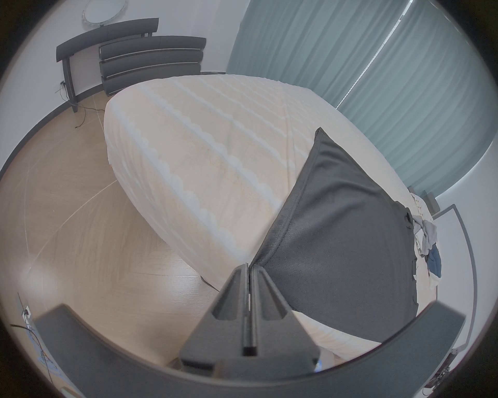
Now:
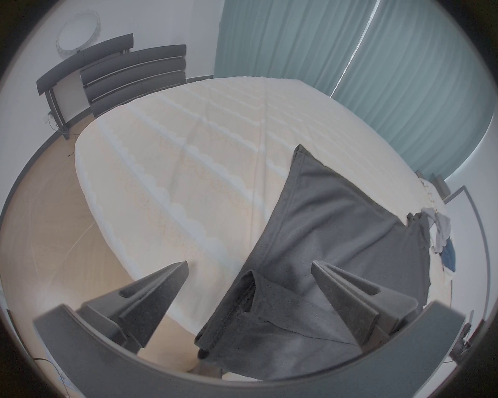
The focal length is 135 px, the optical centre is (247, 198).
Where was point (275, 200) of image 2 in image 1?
[301, 170]
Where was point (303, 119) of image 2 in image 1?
[315, 122]
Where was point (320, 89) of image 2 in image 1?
[328, 100]
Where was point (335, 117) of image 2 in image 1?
[339, 126]
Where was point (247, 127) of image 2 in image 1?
[276, 119]
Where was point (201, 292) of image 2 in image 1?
[255, 221]
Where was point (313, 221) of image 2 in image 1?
[327, 188]
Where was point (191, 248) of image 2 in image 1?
[247, 187]
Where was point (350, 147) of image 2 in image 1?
[351, 150]
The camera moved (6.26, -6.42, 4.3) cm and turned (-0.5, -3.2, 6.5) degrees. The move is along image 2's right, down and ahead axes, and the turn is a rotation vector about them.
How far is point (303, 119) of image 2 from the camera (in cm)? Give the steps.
In image 1: (315, 122)
Lens distortion: too large to triangulate
Depth by eye ≈ 33.6 cm
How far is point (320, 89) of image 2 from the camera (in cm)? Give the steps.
In image 1: (328, 100)
Lens distortion: too large to triangulate
Depth by eye ≈ 102.7 cm
